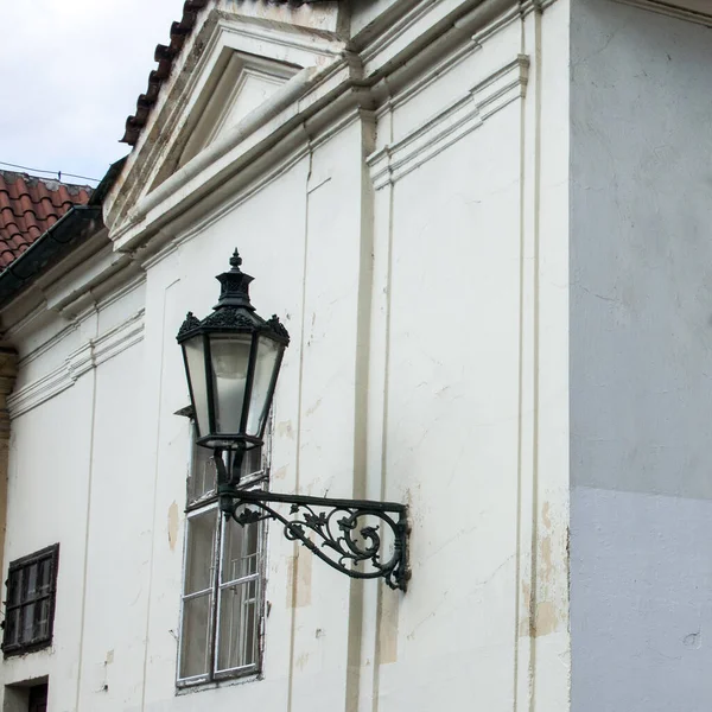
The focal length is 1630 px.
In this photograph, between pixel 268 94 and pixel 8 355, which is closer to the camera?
pixel 268 94

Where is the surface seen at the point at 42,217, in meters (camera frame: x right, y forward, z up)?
(-2.33, 12.14, 1.03)

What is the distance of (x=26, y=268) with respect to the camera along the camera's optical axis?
34.0ft

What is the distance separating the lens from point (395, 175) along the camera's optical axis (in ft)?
22.7

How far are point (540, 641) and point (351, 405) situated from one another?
5.41 feet

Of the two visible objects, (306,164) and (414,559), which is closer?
(414,559)

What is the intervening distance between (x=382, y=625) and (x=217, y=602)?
141 centimetres

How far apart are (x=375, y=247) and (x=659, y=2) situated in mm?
1603

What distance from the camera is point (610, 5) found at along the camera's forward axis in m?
6.07

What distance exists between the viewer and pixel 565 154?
583 centimetres

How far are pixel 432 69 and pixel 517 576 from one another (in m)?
2.24

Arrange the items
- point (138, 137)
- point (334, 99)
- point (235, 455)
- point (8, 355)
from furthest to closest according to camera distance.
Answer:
point (8, 355) > point (138, 137) > point (334, 99) > point (235, 455)

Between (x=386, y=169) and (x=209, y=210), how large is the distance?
1626 millimetres

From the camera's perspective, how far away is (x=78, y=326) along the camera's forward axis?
414 inches

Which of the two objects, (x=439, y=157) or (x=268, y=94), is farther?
(x=268, y=94)

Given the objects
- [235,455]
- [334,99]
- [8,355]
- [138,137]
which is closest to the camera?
[235,455]

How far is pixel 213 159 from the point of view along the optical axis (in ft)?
26.5

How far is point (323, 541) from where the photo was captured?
21.8ft

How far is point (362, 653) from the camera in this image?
6.52m

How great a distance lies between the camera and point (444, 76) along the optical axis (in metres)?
6.68

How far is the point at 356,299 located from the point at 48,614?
4.23 metres

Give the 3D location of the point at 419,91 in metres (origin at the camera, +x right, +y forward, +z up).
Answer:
(0.27, 6.86, 1.11)

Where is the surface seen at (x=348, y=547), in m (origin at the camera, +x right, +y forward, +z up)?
(-0.03, 6.32, -0.74)
